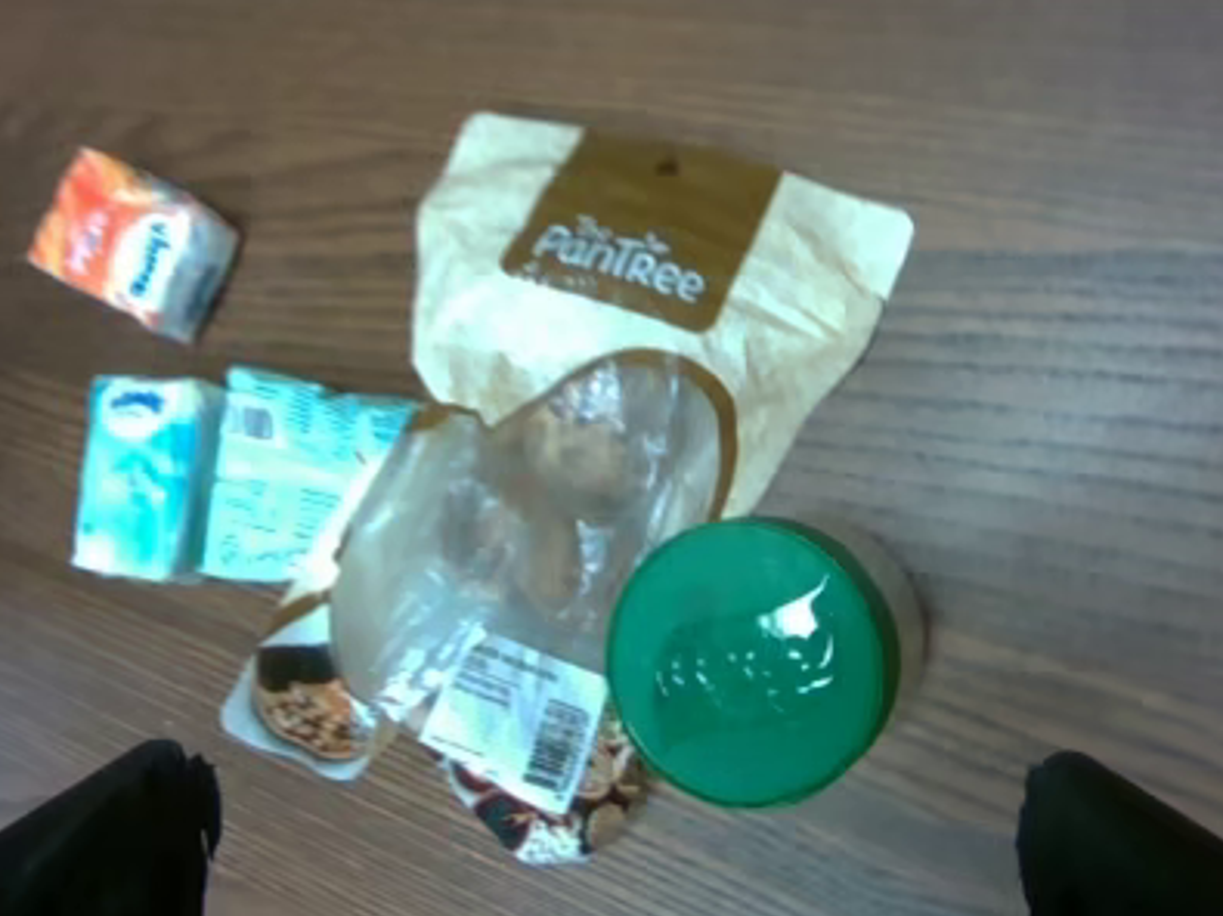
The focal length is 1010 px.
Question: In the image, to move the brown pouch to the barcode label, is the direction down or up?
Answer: Down

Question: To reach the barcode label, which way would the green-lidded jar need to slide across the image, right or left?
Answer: Left

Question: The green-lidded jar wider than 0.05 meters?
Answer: Yes

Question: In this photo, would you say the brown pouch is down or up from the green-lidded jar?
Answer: Up

